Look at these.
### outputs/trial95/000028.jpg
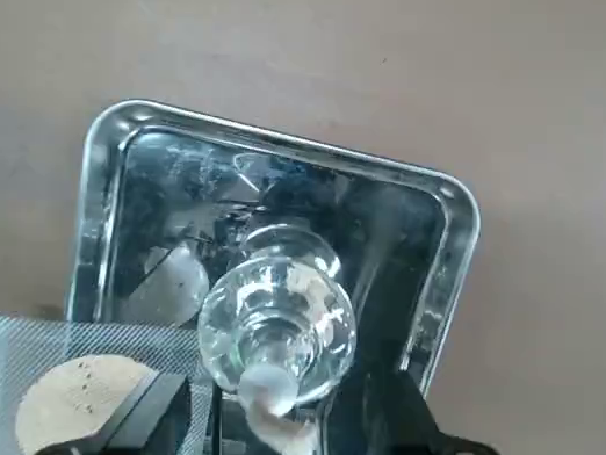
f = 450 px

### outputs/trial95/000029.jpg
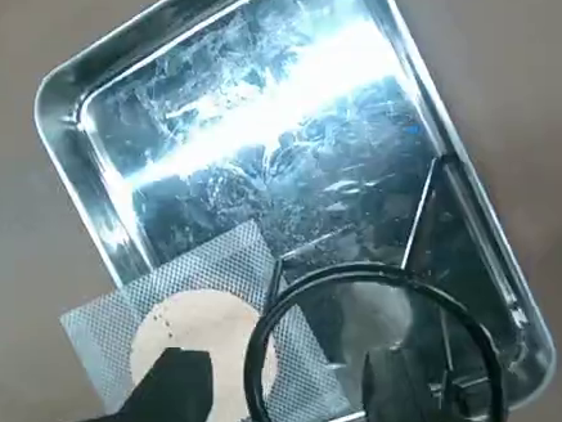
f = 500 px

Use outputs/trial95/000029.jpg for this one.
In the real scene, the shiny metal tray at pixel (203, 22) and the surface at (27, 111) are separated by 128 mm, point to point.
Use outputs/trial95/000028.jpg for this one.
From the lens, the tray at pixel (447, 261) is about 249 mm away.
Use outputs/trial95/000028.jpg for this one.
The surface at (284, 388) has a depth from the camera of 163 mm.
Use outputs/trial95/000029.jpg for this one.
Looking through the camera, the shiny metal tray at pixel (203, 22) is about 270 mm away.
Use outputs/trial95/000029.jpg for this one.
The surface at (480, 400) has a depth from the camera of 255 mm.
